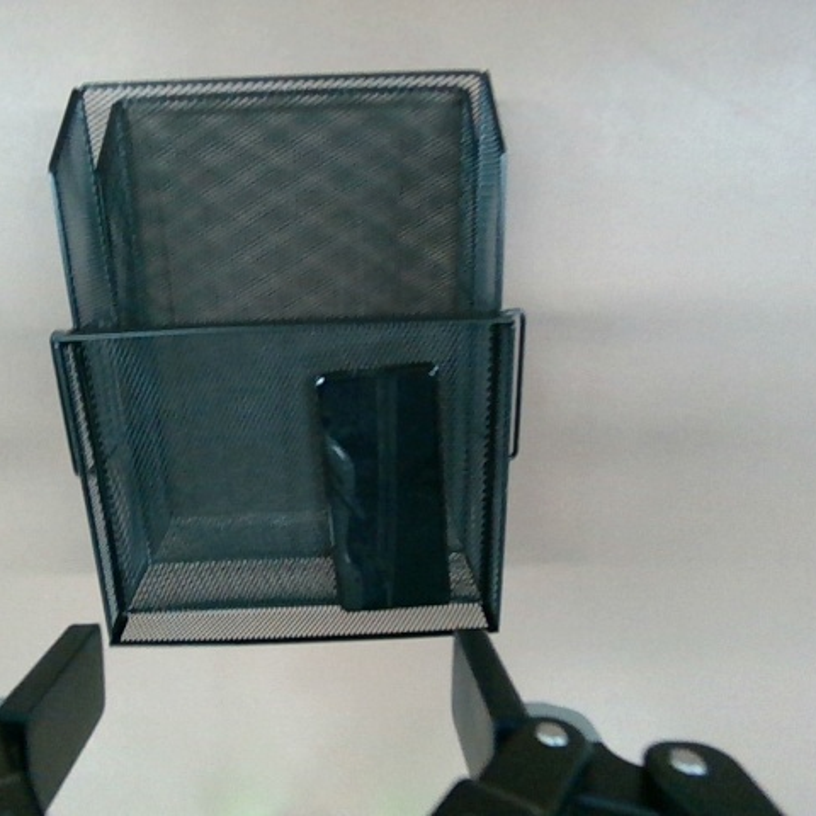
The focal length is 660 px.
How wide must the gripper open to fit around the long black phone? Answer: approximately 70mm
